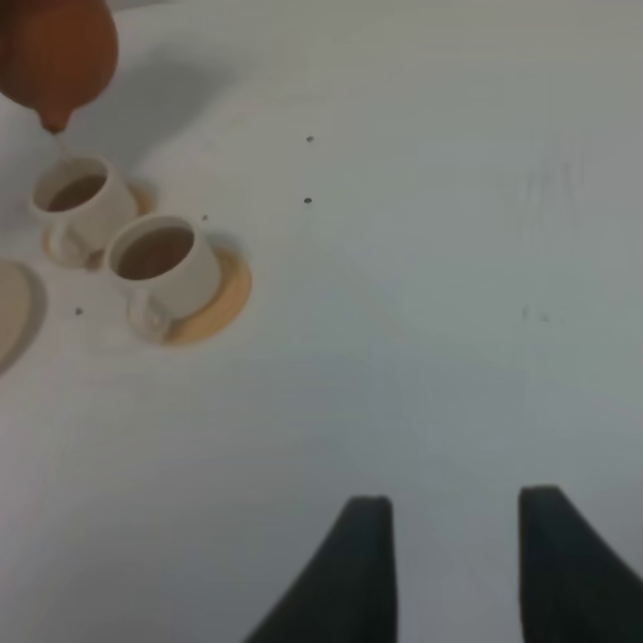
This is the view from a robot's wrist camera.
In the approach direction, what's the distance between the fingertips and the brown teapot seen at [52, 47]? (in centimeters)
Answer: In the gripper's forward direction, the gap from the tips to the brown teapot seen at [52, 47] measures 36.8 cm.
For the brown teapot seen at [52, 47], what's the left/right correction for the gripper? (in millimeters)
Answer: For the fingers to line up with the brown teapot seen at [52, 47], the hand should shift 200 mm left.
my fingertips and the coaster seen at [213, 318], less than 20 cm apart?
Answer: No
